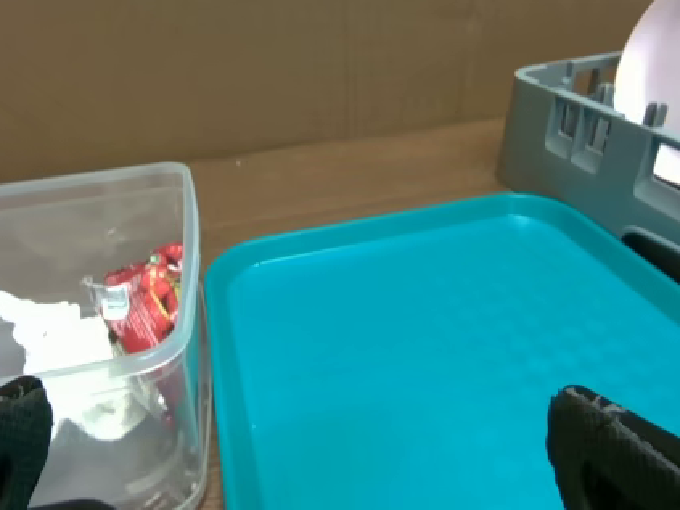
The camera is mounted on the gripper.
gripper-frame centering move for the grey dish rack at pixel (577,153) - 22.0 centimeters right; 6.2 centimeters down.
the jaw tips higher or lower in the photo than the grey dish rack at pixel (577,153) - Lower.
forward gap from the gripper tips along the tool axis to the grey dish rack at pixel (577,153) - 32.7 centimeters.
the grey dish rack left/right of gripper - Right.
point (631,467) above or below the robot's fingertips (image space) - Below.
